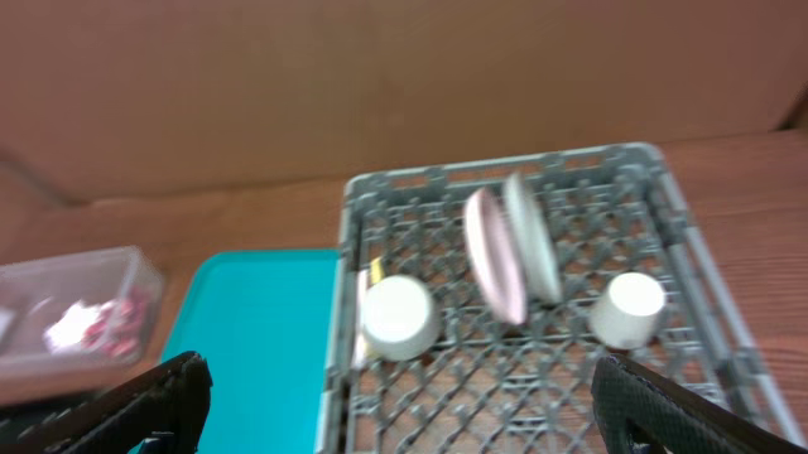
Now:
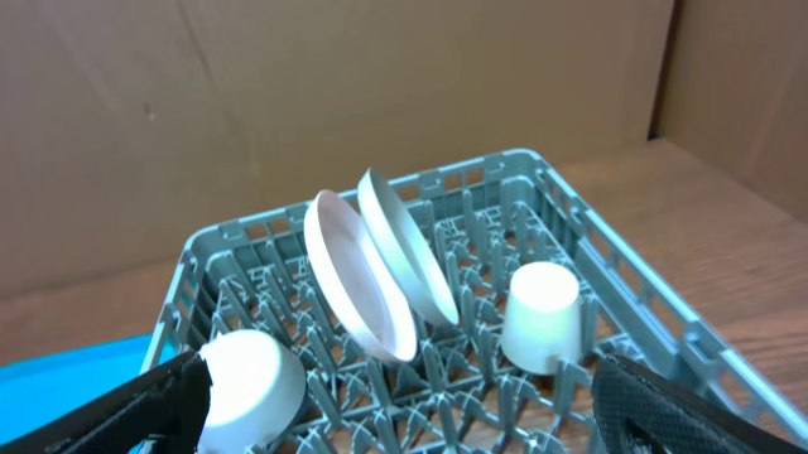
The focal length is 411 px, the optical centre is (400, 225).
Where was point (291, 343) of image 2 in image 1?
[426, 279]
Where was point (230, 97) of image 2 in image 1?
[389, 65]
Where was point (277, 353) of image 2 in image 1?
[426, 302]
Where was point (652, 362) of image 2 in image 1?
[706, 354]
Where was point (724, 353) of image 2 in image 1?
[759, 376]
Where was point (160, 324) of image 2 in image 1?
[341, 259]
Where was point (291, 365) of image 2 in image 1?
[433, 309]
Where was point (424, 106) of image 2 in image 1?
[560, 84]
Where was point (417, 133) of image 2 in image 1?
[547, 105]
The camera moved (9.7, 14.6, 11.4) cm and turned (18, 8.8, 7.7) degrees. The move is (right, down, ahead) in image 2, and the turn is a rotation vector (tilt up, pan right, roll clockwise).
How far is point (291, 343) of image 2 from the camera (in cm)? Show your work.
Same point in image 1: (426, 279)
Lens distortion: small
With the camera's turn undone = (426, 279) rotated by (-18, -8.8, -7.7) degrees = (379, 421)
Shift in x = 379 − 291 = 88 px
Pixels from centre = 379 − 400 = -21 px
Depth = (focal length × move right − pixels from centre × move ahead) / shift = (411 × 9.7 − (-21) × 11.4) / 88 = (3986.7 − (-239.4)) / 88 = 4226.1 / 88 = 48.0 cm
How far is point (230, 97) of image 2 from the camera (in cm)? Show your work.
Same point in image 1: (389, 65)
Lens distortion: small
With the camera's turn undone = (389, 65) rotated by (-18, -8.8, -7.7) degrees = (316, 207)
Shift in y = 207 − 97 = 110 px
Pixels from centre = 207 − 225 = -18 px
Depth = (focal length × move down − pixels from centre × move ahead) / shift = (411 × 14.6 − (-18) × 11.4) / 110 = (6000.6 − (-205.2)) / 110 = 6205.8 / 110 = 56.4 cm
